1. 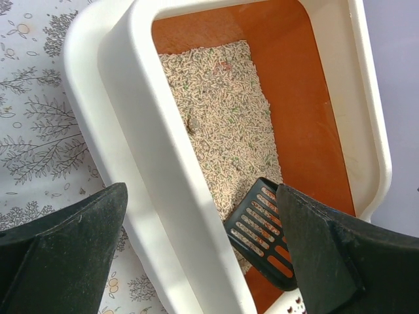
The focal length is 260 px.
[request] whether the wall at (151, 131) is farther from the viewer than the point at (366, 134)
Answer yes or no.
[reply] no
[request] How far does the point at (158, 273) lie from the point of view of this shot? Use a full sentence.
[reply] In this image, the depth of the point at (158, 273) is roughly 19.5 cm.
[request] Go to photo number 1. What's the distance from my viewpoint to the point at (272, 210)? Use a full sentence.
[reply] The point at (272, 210) sits 34.2 cm from the camera.
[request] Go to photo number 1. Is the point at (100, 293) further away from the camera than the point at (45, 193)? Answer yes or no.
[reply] no
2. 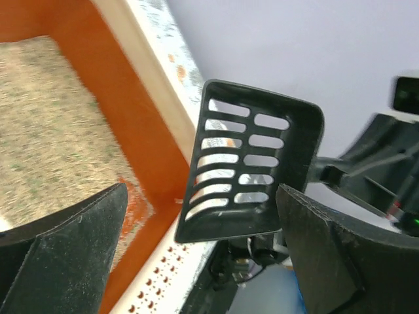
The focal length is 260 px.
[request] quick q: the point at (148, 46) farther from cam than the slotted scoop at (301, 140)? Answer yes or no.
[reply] yes
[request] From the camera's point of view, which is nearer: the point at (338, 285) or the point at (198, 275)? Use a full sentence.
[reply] Checking the point at (338, 285) against the point at (198, 275), the one with less depth is the point at (338, 285).
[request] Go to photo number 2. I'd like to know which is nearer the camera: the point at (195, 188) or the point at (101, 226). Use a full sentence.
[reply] Between the point at (195, 188) and the point at (101, 226), the lens is nearest to the point at (101, 226).
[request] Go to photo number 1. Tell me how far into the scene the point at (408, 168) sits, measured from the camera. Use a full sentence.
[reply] The scene depth at the point at (408, 168) is 55.5 cm.
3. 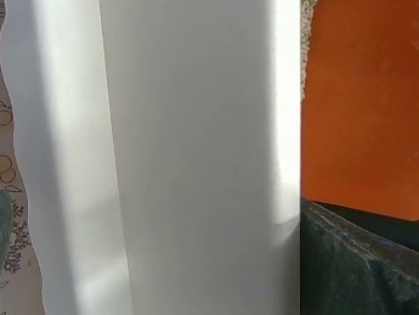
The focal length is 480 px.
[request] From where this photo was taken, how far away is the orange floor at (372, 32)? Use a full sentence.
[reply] Seen from the camera, the orange floor at (372, 32) lies at a depth of 34.2 cm.
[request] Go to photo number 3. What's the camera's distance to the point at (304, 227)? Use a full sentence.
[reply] The range from the camera to the point at (304, 227) is 13.1 cm.
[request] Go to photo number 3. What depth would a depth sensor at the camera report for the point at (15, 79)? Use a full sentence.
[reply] The distance from the camera to the point at (15, 79) comes out to 11.1 cm.
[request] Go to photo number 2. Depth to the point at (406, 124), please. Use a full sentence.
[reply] Looking through the camera, the point at (406, 124) is about 25.5 cm away.
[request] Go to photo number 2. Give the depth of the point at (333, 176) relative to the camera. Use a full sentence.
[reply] The point at (333, 176) appears at a camera distance of 21.8 cm.
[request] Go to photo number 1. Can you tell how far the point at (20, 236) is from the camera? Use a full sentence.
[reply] Looking through the camera, the point at (20, 236) is about 7.3 cm away.
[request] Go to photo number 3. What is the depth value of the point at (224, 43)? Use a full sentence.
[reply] The point at (224, 43) appears at a camera distance of 10.8 cm.
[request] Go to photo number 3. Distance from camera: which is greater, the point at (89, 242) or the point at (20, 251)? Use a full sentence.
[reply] Between the point at (89, 242) and the point at (20, 251), the greater distance from the camera belongs to the point at (20, 251).
